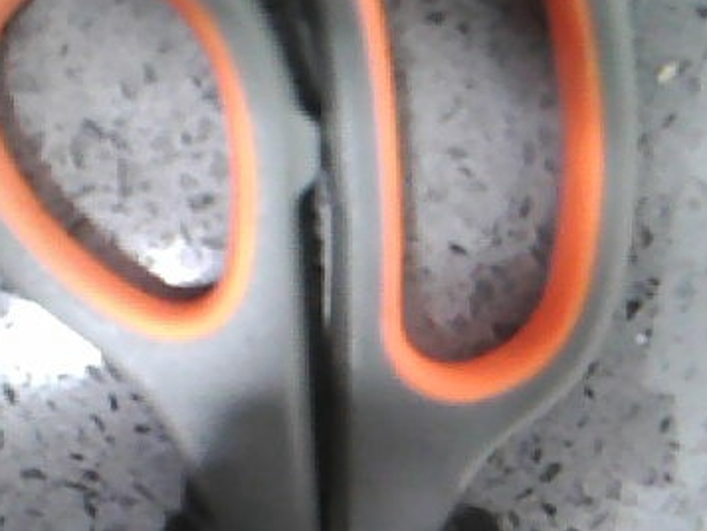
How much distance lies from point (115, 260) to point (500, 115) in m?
0.05

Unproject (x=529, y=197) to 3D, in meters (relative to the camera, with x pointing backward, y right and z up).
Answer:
(-0.120, 0.021, 0.008)

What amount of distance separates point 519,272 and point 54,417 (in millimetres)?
61

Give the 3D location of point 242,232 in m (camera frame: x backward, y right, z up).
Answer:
(-0.110, -0.013, 0.004)

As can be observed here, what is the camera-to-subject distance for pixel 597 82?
0.11 metres

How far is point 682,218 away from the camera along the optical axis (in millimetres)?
125

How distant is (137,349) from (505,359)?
0.04 metres

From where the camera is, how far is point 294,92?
0.364 feet

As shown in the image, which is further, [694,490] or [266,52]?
[694,490]

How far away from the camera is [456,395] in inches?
4.47

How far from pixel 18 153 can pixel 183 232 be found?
2.1 cm

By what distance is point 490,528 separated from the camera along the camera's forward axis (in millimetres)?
113

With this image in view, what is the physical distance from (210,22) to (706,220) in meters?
0.07

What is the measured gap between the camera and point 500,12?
0.12 m

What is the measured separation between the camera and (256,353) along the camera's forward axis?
0.365 ft

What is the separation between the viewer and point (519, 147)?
119 millimetres

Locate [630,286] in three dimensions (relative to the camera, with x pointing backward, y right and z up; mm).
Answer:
(-125, 35, -3)

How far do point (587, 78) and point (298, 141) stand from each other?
0.108 ft

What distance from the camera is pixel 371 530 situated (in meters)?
0.12
